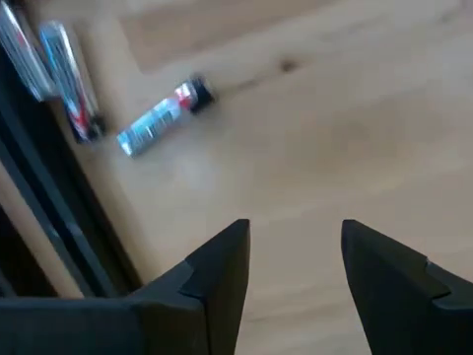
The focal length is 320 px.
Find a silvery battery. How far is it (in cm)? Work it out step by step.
Position in the image: (68, 69)
Edges: (53, 22), (91, 141)
Size in the image = sqrt((91 - 53)^2 + (141 - 22)^2) = 125 px
Real size ≈ 5.3 cm
Distance = focal length * real size / size in the image = 320 * 5.3 / 125 = 13.6 cm
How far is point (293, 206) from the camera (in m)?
0.165
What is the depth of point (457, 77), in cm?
14.1
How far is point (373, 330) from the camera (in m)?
0.082
